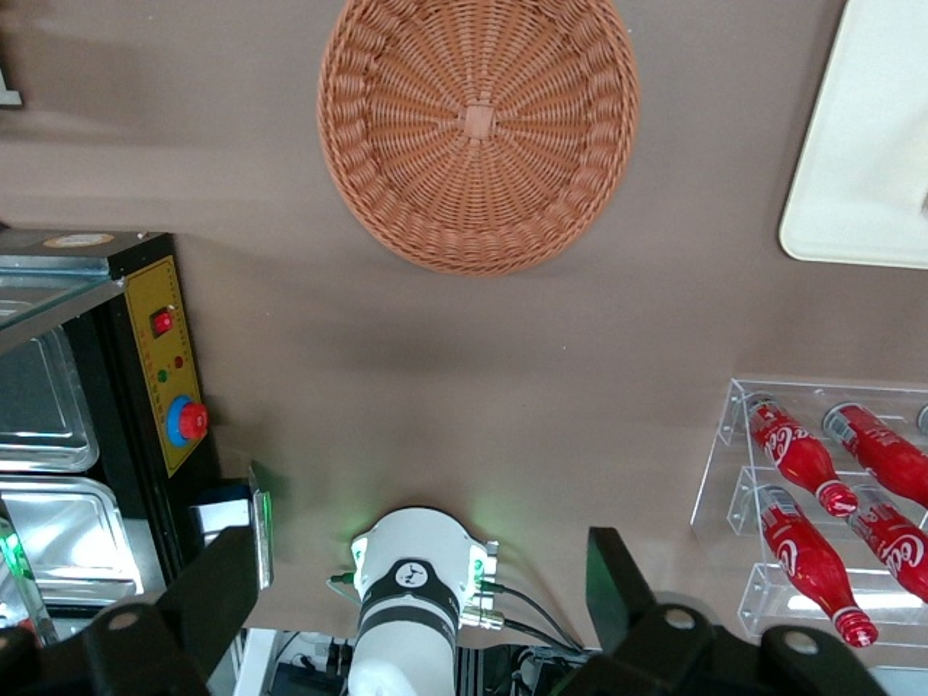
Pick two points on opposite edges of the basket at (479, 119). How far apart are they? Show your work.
Real span ≈ 28.7 cm
Edges: (322, 137), (632, 137)
Apparent span = 632 − 322 = 310 px
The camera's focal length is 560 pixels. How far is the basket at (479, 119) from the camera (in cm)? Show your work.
Distance from the camera = focal length × real span ÷ apparent span = 560 × 28.7 ÷ 310 = 51.8 cm
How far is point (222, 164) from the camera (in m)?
0.589
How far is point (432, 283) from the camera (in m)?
0.635
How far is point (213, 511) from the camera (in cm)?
68.7
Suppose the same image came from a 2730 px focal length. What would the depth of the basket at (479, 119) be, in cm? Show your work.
Distance from the camera = focal length × real span ÷ apparent span = 2730 × 28.7 ÷ 310 = 252.7 cm
